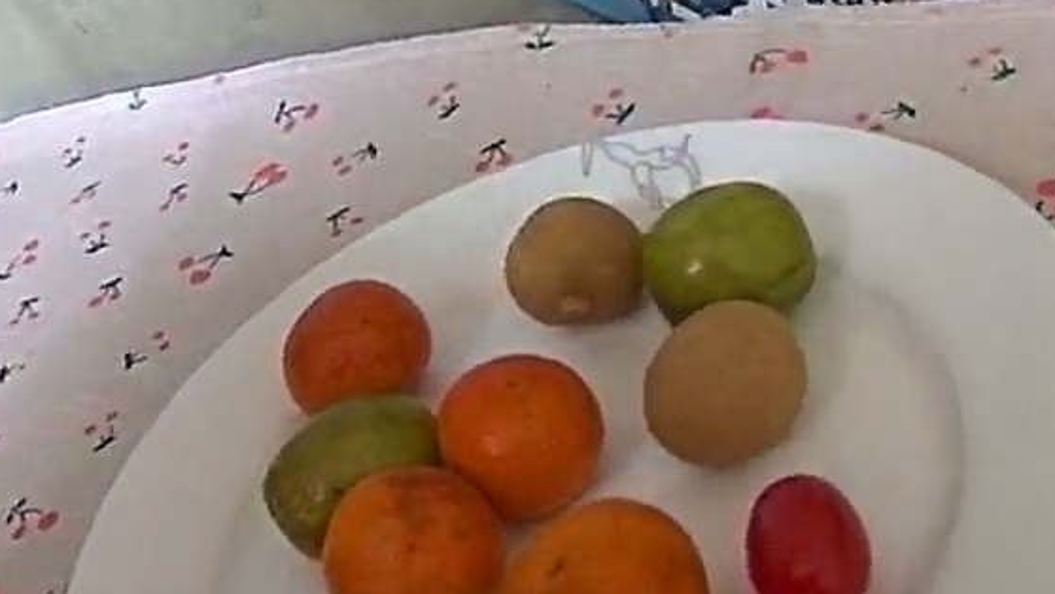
Cropping in from just one edge, from which edge, top or bottom, would the red cherry tomato seen at (802,534) survive longer than the brown round fruit seen at (728,371)?
Answer: Top
If this photo were mirrored left to right, would the red cherry tomato seen at (802,534) end up on the right half?
Answer: No
